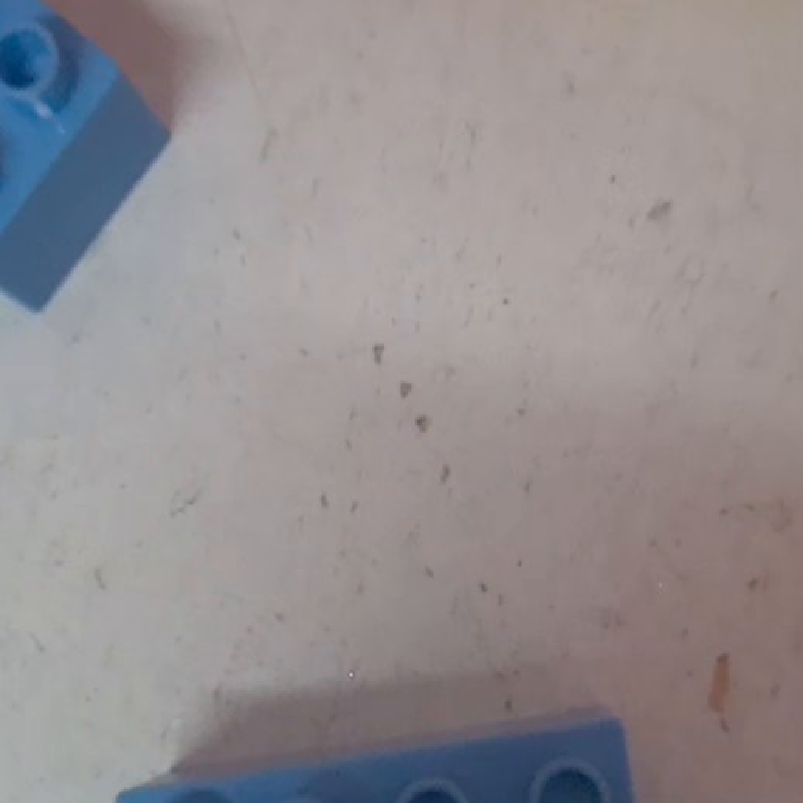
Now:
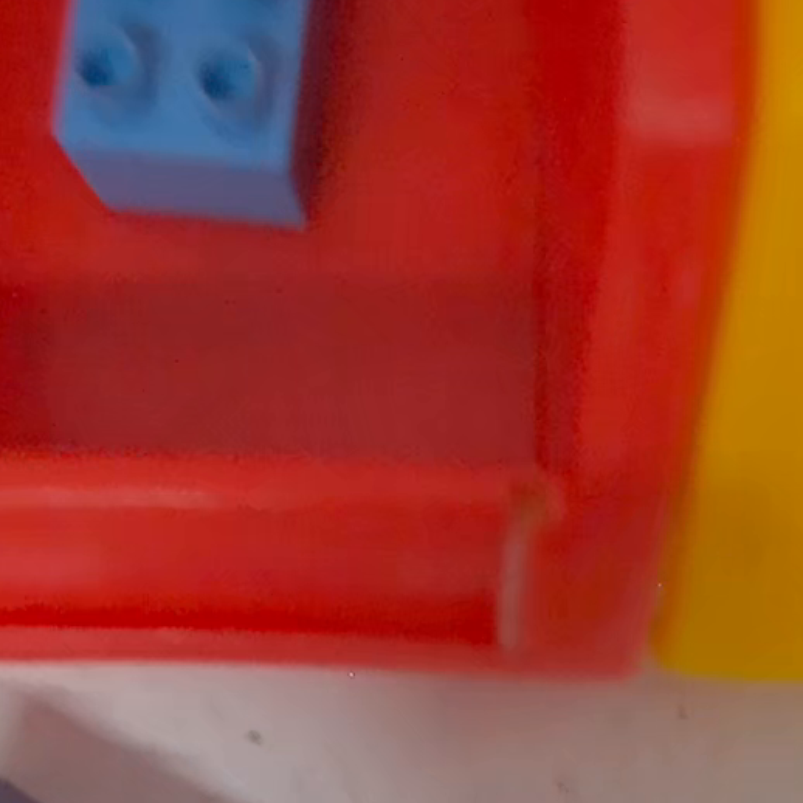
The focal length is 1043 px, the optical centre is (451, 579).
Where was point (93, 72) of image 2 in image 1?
out of view
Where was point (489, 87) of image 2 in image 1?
out of view
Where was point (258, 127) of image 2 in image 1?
out of view
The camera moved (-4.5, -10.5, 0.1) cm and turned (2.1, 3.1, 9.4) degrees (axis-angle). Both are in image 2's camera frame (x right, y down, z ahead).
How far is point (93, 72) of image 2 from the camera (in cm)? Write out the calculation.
In image 1: out of view, so can't triangulate
Depth by eye ≈ 13.9 cm
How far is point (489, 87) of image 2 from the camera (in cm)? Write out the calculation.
In image 1: out of view, so can't triangulate
Depth by eye ≈ 15.7 cm
